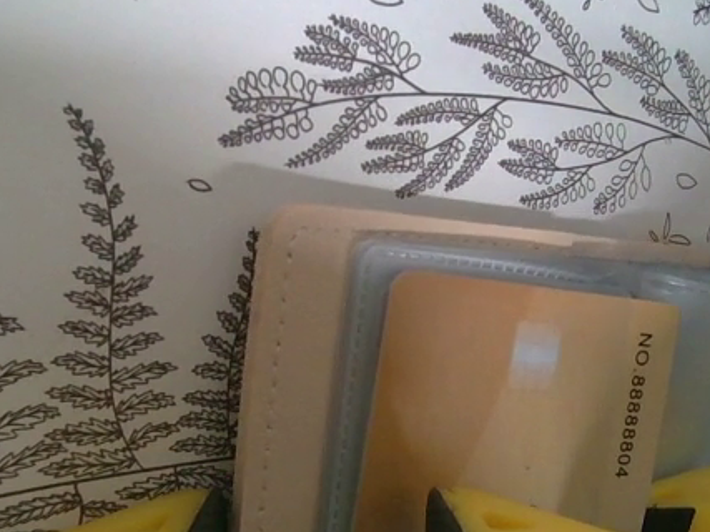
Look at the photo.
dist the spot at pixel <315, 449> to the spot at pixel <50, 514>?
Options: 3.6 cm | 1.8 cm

3.6 cm

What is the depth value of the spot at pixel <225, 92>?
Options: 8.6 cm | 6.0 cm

8.6 cm

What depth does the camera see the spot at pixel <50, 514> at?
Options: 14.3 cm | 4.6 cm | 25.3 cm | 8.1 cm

8.1 cm

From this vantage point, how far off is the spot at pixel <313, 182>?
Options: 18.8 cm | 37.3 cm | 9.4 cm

9.4 cm

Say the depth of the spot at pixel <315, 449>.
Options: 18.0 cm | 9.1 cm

9.1 cm

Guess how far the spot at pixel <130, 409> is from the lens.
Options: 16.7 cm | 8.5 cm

8.5 cm

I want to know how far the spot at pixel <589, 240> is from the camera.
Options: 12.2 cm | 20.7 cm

12.2 cm

